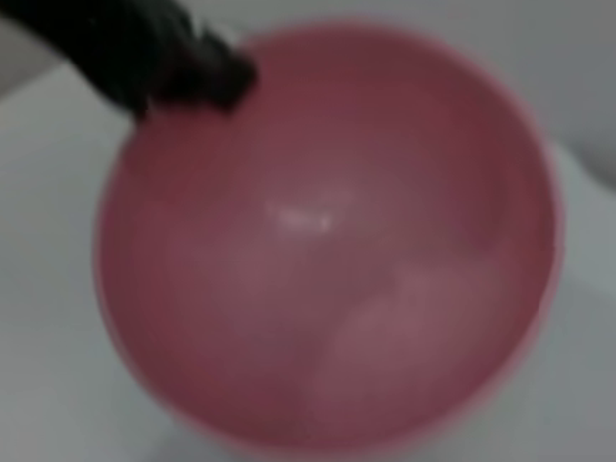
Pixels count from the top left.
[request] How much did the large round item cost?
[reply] The photo can't show its price, so I can't tell.
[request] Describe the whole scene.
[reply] A round, reddish-pink object fills most of the view, with a small shiny highlight near its middle. A dark shape reaches in from the top left and overlaps its edge. The background is pale grey, and the whole picture is blurry.
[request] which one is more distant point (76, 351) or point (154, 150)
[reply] point (76, 351)
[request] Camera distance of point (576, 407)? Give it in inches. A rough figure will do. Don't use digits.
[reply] fourteen inches
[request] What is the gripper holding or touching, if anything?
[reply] The rim of a pink bowl, it appears.
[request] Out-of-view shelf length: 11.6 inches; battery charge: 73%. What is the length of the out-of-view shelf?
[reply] 11.6 inches
